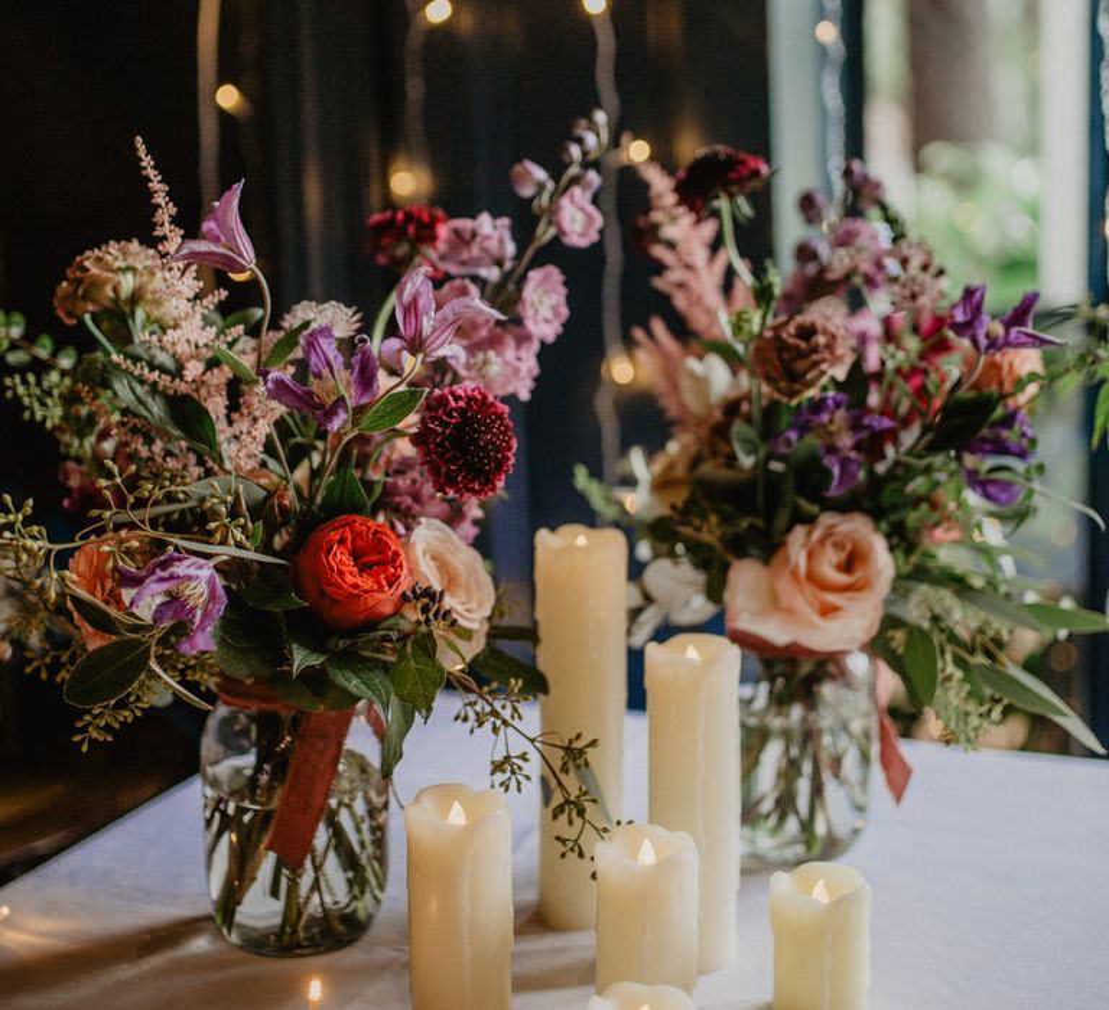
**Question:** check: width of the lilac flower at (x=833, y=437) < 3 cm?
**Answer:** No

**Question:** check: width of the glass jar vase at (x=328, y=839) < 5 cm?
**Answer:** No

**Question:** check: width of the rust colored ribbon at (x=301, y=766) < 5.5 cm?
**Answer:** Yes

